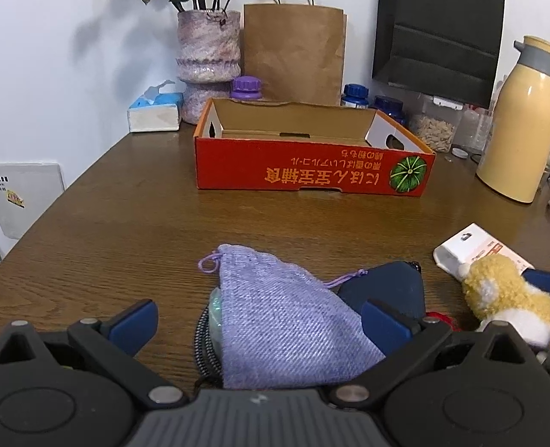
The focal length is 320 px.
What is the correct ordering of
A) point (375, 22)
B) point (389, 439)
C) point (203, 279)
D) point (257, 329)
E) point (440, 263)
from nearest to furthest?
point (389, 439) → point (257, 329) → point (203, 279) → point (440, 263) → point (375, 22)

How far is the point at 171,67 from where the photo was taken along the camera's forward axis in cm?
65.0

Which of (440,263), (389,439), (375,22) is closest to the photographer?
(389,439)

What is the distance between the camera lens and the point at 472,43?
0.482 meters

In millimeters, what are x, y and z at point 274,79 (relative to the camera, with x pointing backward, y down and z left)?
(-602, -291, 0)

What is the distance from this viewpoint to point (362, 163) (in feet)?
1.298

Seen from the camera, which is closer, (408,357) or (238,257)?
(408,357)

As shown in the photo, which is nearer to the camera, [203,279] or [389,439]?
[389,439]

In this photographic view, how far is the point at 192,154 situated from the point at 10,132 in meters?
0.753

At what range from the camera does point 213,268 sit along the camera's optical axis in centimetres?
28.5

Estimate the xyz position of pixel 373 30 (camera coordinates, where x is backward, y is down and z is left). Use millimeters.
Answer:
(-589, -425, -223)

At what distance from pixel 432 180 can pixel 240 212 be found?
1.133 feet

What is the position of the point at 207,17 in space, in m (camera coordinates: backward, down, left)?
(-0.481, -0.373, 0.118)

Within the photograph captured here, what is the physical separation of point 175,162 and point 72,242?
0.722 feet

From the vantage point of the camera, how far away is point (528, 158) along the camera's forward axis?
1.418 ft

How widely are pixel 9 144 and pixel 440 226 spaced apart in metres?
1.156

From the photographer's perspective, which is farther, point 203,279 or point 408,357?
point 203,279

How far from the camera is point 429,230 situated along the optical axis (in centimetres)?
36.6

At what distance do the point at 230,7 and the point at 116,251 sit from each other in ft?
1.883

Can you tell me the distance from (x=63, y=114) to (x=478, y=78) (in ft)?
3.362

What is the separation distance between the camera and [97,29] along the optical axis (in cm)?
58.1

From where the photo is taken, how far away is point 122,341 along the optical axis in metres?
0.100

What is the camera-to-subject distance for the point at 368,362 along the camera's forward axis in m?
0.149
